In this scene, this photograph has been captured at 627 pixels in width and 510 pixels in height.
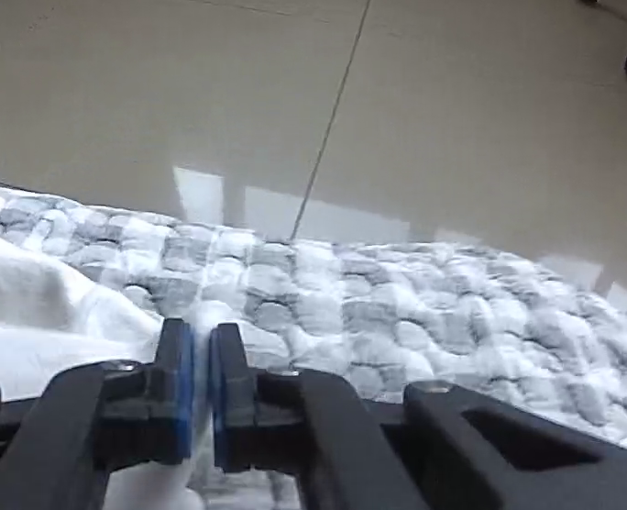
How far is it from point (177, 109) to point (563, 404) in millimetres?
887

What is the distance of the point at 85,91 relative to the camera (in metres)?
1.016

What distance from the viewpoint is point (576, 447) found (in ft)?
0.249

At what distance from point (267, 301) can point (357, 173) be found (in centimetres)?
72.4

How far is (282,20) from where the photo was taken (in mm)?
1227

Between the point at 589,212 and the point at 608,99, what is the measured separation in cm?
34.0

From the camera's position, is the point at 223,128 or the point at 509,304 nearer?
the point at 509,304

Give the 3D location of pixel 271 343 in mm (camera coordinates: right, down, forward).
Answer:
(-13, 28, 213)

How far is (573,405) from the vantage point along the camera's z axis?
208 millimetres

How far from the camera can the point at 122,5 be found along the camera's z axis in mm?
1227

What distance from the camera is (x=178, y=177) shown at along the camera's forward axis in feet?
2.952

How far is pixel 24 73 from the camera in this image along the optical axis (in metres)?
1.038

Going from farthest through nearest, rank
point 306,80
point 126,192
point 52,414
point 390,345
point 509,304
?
point 306,80 > point 126,192 > point 509,304 > point 390,345 > point 52,414

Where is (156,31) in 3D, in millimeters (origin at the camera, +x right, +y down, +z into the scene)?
(-280, -403, 1163)

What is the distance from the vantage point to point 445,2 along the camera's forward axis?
1.347 metres

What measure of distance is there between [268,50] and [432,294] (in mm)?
976

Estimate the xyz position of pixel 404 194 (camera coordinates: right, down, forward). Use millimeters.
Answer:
(125, -81, 922)

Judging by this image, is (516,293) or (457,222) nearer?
(516,293)

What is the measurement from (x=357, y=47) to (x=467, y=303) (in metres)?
1.011

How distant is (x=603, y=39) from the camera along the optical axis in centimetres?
131.7

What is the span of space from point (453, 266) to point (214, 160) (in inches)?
27.34

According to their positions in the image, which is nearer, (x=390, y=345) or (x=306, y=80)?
(x=390, y=345)

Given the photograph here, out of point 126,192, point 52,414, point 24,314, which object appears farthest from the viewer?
point 126,192
